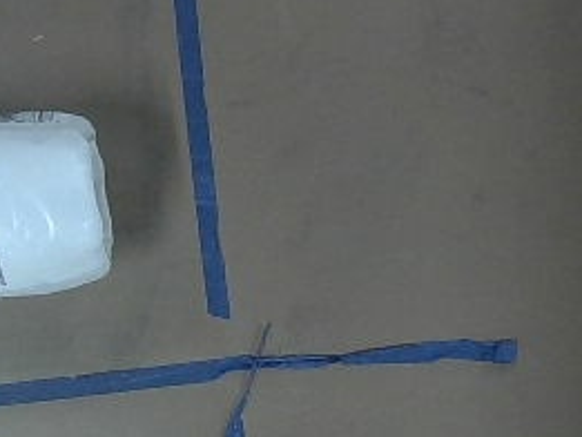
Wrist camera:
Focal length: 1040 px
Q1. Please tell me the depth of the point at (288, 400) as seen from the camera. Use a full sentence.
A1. The point at (288, 400) has a depth from the camera of 47.6 cm.

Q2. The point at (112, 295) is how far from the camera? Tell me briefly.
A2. The camera depth at the point at (112, 295) is 47.0 cm.

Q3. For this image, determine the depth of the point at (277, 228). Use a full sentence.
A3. In this image, the depth of the point at (277, 228) is roughly 47.7 cm.

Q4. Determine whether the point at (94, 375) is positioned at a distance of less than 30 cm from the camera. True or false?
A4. false

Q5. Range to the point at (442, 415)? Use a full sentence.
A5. From the viewpoint of this photo, the point at (442, 415) is 48.2 cm away.

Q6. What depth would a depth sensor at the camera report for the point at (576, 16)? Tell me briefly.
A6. The depth of the point at (576, 16) is 48.9 cm.

